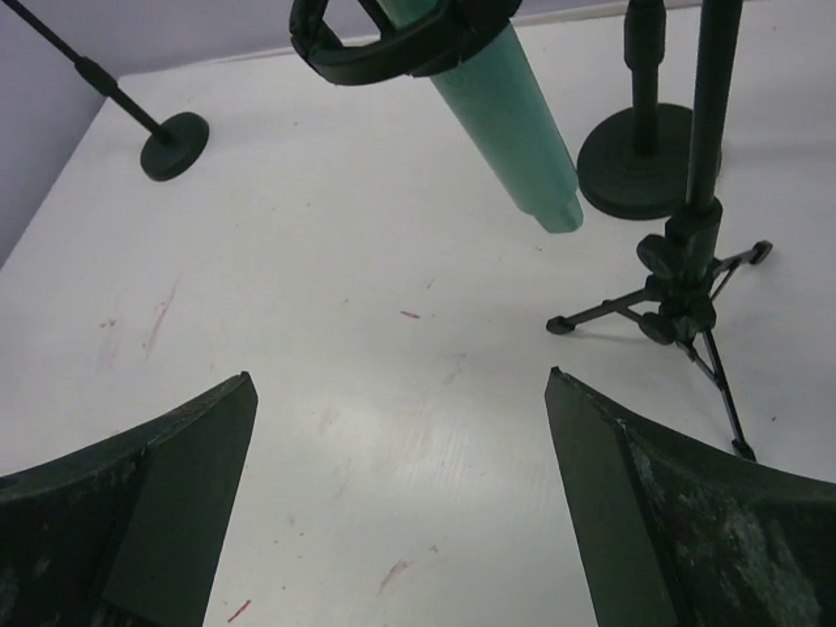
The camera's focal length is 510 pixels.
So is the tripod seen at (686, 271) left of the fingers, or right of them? right
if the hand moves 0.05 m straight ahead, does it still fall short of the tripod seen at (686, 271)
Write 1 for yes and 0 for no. 1
